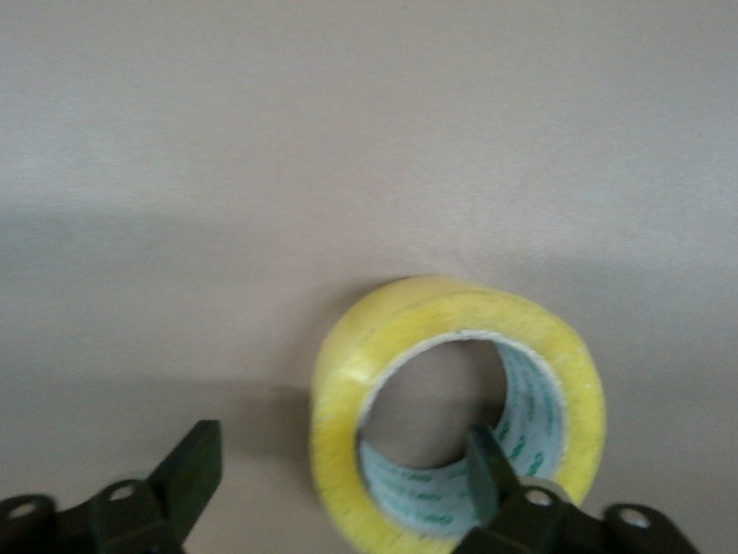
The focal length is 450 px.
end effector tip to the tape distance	1 inch
